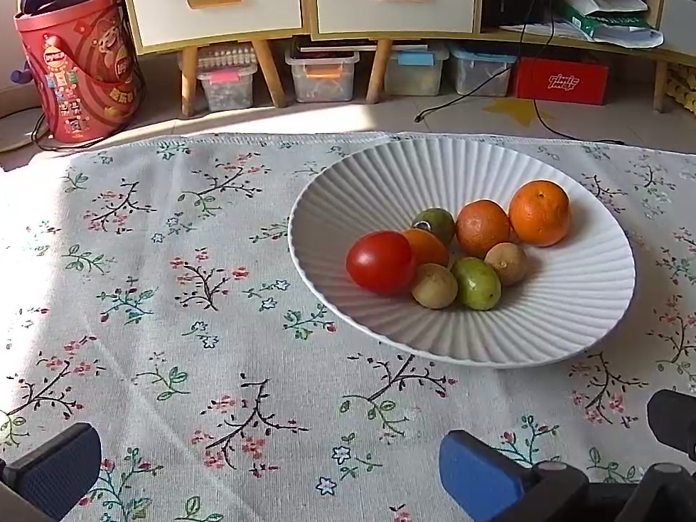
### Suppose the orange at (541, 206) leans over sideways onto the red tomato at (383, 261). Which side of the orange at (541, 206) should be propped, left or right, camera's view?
Left.

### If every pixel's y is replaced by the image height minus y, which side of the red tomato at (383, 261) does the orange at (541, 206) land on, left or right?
Right.

